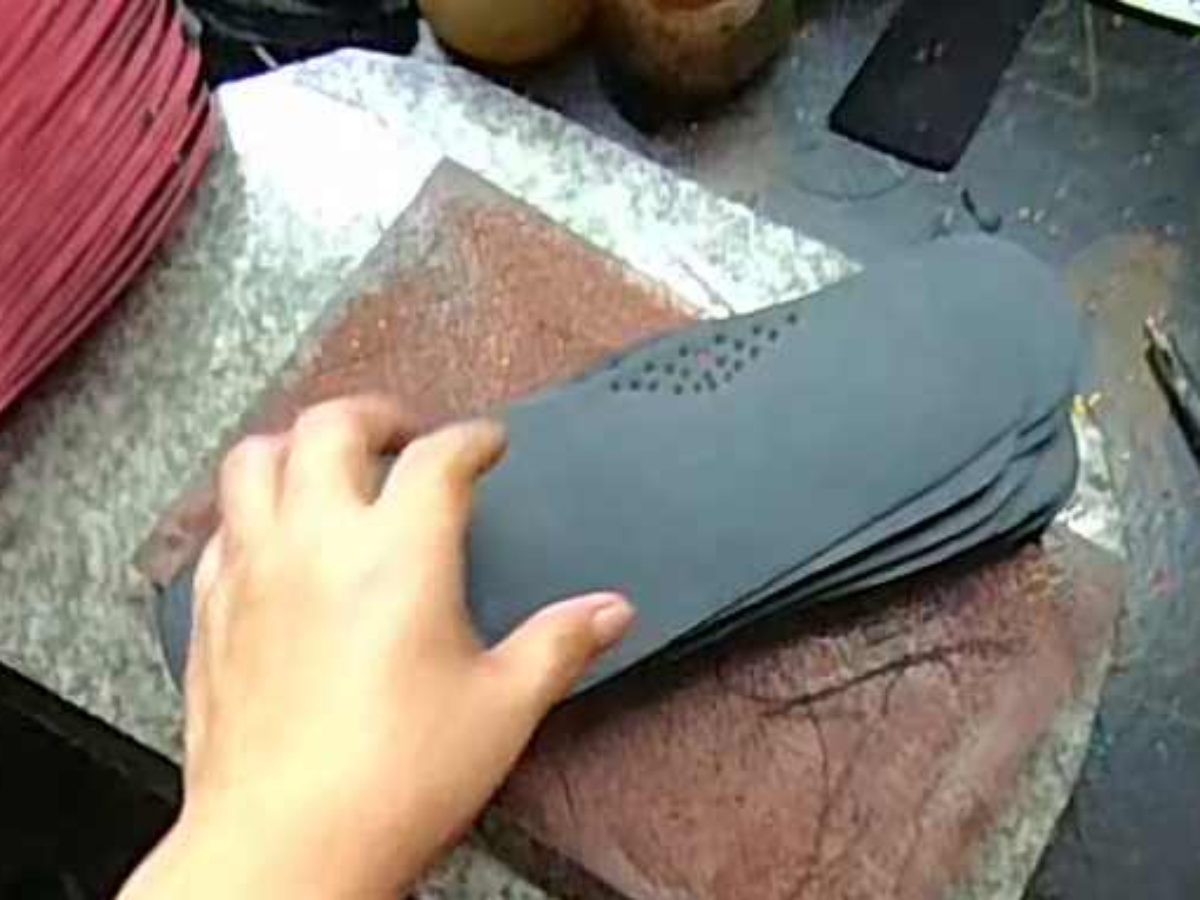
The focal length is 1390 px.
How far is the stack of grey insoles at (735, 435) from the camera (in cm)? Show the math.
Edge pixels: (465, 565), (1078, 351)
True size ≈ 20.7 cm
Apparent size = sqrt((1078 - 465)^2 + (565 - 351)^2) = 649 px
Depth = focal length * true size / apparent size = 1390 * 20.7 / 649 = 44.3 cm
